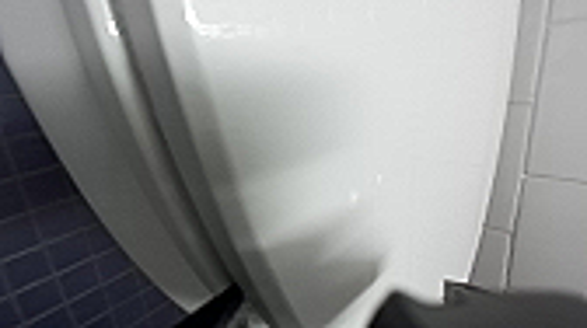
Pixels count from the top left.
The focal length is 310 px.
Q: Has pixel (x=571, y=165) got more than 60cm of space between it and the camera? Return a boolean.
A: False
Q: Relative to the camera, is pixel (x=82, y=291) farther off than pixel (x=29, y=137)? Return a boolean.
A: True
Q: Need depth of pixel (x=75, y=239) from the camera. Measure in centimetres.
A: 46.3cm
Q: Along the viewing direction, how far away is pixel (x=26, y=239), in centimetres?
A: 42.1cm
Q: how far pixel (x=54, y=211) from pixel (x=82, y=291)
Measure in centimetres.
A: 13.5cm
